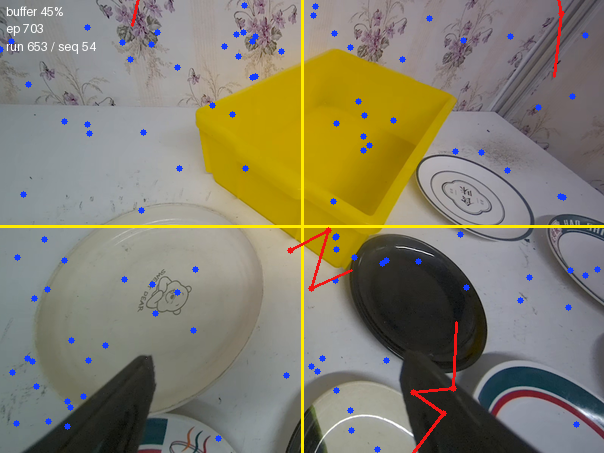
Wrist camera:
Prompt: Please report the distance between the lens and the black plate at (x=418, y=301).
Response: 0.312 m

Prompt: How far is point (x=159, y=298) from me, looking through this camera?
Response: 0.249 m

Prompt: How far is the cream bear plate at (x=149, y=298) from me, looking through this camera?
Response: 0.247 m

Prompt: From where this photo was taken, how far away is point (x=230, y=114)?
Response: 0.331 m

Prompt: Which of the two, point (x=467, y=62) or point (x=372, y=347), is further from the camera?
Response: Point (x=467, y=62)

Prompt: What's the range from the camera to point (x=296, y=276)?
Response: 0.300 m

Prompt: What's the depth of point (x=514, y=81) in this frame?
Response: 0.700 m

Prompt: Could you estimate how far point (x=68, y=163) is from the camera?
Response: 0.330 m

